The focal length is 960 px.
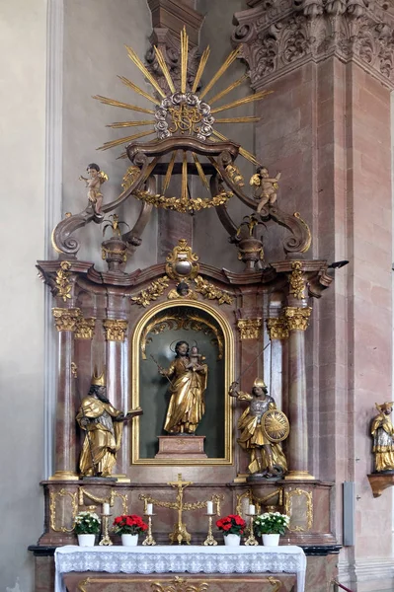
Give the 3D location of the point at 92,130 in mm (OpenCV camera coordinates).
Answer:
(-1580, -2497, 14547)

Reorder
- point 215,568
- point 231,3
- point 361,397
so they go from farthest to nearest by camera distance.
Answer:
point 231,3 > point 361,397 > point 215,568

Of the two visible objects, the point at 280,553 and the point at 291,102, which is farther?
the point at 291,102

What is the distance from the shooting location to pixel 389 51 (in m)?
14.9

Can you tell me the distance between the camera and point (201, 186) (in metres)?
16.0

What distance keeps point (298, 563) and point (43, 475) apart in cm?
351

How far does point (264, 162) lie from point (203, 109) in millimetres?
2000

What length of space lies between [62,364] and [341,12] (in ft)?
21.7

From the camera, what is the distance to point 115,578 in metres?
11.2

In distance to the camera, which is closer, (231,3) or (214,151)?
(214,151)

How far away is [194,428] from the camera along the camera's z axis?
1312 cm

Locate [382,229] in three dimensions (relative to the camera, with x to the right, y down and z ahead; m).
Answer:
(2.78, -1.00, 14.45)

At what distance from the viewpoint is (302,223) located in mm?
12906

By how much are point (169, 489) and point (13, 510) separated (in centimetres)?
205

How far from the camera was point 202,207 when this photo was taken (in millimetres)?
13328

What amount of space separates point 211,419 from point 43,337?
2.59m

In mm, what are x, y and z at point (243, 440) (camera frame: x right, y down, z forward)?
(613, 1910, 12719)

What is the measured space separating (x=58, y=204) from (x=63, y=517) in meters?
4.32

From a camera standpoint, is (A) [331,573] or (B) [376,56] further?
(B) [376,56]

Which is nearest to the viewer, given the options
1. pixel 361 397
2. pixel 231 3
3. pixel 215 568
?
pixel 215 568

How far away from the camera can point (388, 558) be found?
13664 millimetres

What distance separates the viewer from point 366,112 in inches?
571

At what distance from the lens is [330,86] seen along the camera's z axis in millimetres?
14273
